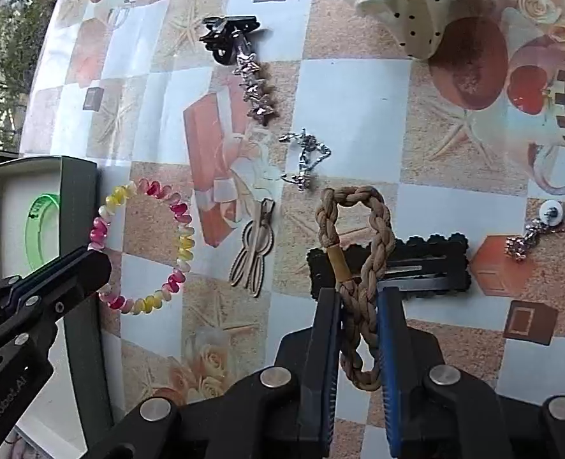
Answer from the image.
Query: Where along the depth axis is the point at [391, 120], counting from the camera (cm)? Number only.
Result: 19.0
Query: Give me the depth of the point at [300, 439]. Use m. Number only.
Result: 0.066
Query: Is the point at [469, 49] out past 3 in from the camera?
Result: Yes.
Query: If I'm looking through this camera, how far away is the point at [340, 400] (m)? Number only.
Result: 0.203
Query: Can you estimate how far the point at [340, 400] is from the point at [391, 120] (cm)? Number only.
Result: 15.5
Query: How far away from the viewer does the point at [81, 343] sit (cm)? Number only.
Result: 27.8
